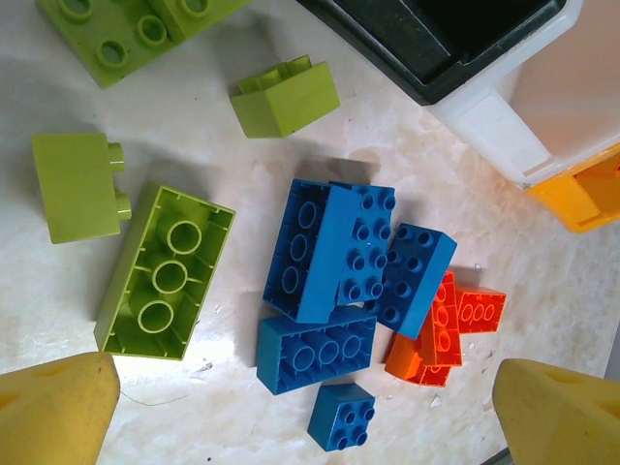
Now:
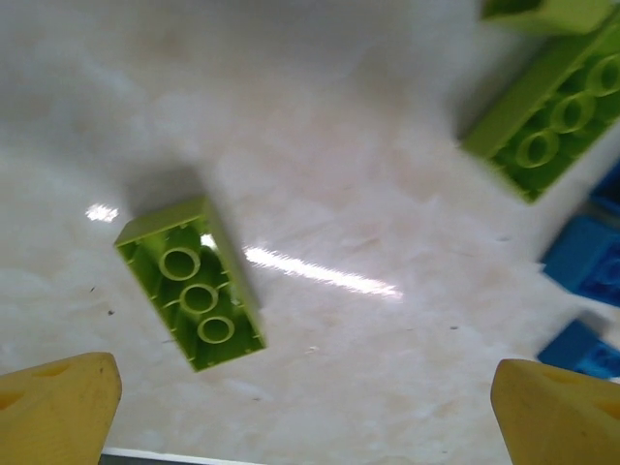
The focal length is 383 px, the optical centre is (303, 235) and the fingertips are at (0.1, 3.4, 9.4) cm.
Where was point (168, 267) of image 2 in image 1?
out of view
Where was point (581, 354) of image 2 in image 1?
[332, 417]
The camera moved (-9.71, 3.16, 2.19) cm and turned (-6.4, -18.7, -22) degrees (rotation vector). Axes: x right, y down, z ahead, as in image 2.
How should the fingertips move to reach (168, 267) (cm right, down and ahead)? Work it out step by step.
Match in image 1: out of view, so can't triangulate
Depth by eye ≈ 13.4 cm
Right of the camera = (x − centre x) × depth / focal length = (168 − 303) × 13.4 / 383 = -4.7 cm
Down from the camera = (y − centre y) × depth / focal length = (267 − 235) × 13.4 / 383 = 1.1 cm
Offset = (right, down, depth) − fingertips = (-4.7, 1.1, 13.4) − (0.1, 3.4, 9.4) = (-4.8, -2.3, 4.0) cm
Would closing now pinch that exact spot? no
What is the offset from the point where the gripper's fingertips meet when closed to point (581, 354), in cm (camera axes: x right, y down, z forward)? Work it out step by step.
Match in image 1: (332, 417)
Lens distortion: small
Corrected for the turn = (332, 417) rotated by (6.4, 18.7, 22) degrees = (392, 397)
Parallax in x = 392 − 581 = -189 px
Pixels from centre = 392 − 303 = 89 px
Depth = (focal length × move right − pixels from centre × move ahead) / parallax = (383 × (-9.71) − 89 × 2.19) / (-189) = (-3718.93 − 194.91) / (-189) = -3913.84 / (-189) = 20.7 cm
Right of the camera ≈ 15.3 cm
Down from the camera ≈ 6.5 cm
Offset = (right, down, depth) − fingertips = (15.3, 6.5, 20.7) − (0.1, 3.4, 9.4) = (15.2, 3.1, 11.3) cm
Would closing now pinch that exact spot? no
